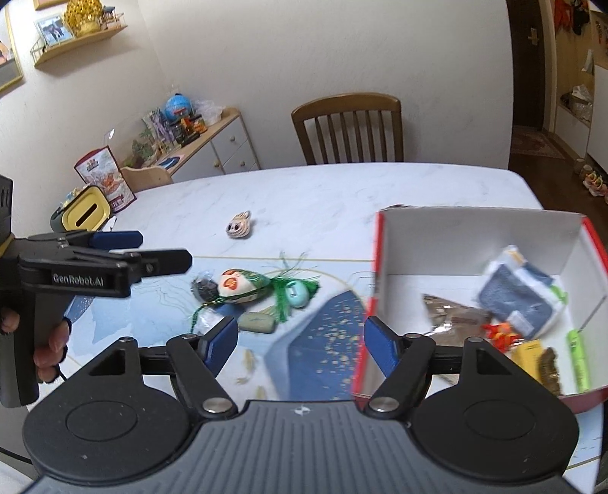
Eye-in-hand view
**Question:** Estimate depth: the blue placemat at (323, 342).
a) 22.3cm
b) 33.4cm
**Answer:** b

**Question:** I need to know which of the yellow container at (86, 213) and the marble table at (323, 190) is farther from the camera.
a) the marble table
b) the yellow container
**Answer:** b

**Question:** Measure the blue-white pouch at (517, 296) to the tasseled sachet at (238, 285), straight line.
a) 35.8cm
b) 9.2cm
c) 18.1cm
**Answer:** a

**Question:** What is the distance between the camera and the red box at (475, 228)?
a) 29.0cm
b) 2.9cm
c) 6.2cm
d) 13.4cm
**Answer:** a

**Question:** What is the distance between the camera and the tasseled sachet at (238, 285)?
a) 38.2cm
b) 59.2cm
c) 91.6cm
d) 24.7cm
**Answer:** a

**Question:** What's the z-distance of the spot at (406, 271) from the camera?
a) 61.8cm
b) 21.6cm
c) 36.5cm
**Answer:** c

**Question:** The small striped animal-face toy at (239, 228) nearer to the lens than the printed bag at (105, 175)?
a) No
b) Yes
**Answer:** b

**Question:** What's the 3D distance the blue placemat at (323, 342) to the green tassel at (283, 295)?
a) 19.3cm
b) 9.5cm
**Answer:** b

